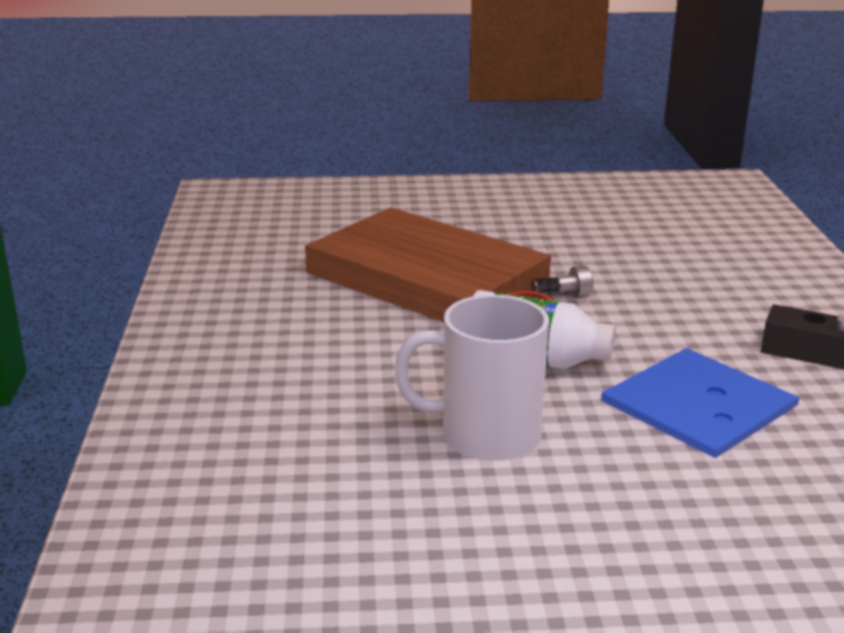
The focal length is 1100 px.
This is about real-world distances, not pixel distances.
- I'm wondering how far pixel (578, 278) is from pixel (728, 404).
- 0.221 meters
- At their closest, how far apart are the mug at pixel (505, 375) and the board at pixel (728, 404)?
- 0.064 meters
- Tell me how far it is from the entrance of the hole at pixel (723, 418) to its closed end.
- 0.003 meters
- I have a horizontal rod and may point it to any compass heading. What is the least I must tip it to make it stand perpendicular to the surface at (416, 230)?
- 90°
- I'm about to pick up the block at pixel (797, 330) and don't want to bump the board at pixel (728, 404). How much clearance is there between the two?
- 0.052 meters
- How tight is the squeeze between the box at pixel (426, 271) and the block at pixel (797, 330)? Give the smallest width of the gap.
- 0.213 meters
